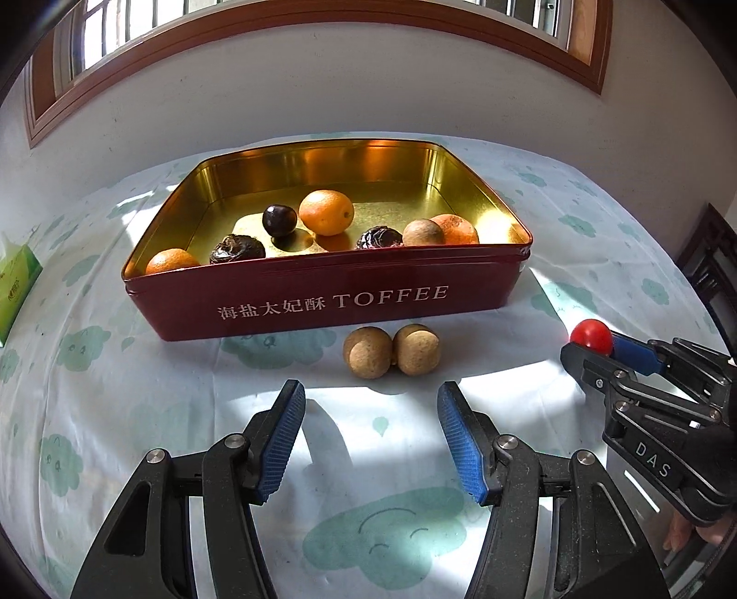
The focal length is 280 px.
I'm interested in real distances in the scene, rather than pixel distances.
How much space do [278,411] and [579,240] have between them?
1.056ft

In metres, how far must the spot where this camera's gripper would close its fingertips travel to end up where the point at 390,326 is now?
0.040

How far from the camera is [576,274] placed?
0.201 meters

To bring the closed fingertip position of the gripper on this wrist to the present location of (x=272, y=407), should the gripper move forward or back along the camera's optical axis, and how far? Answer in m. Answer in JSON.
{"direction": "back", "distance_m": 0.036}

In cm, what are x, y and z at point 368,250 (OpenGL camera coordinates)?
(-0.1, 2.6, -12.1)

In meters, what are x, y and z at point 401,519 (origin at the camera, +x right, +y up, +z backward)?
(0.013, -0.087, -0.095)

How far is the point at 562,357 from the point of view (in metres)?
0.145

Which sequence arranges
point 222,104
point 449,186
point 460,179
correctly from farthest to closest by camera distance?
point 222,104 > point 449,186 > point 460,179

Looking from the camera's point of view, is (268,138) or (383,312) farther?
(268,138)

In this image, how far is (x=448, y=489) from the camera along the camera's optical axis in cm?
10.3

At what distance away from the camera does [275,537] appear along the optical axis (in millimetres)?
85

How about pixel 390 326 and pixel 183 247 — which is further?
pixel 183 247

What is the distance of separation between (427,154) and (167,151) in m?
0.557

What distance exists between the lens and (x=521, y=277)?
192 millimetres

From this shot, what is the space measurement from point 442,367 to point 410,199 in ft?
0.578

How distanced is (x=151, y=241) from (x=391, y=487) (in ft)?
0.643

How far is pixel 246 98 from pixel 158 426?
565 mm

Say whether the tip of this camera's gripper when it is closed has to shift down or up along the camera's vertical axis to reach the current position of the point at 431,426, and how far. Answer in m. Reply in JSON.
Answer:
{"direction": "down", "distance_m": 0.019}

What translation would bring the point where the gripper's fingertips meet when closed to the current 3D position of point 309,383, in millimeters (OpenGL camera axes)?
(-30, -1, -4)

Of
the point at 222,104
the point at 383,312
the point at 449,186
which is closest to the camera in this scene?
the point at 383,312

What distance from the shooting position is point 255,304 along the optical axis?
0.133 metres

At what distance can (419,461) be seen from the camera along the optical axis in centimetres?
11.2

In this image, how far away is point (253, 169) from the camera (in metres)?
0.235

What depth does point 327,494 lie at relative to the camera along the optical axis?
0.101 meters

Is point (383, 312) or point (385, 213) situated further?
point (385, 213)

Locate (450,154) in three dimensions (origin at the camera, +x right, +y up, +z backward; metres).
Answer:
(0.073, 0.143, -0.221)

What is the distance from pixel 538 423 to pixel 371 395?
9.1 cm
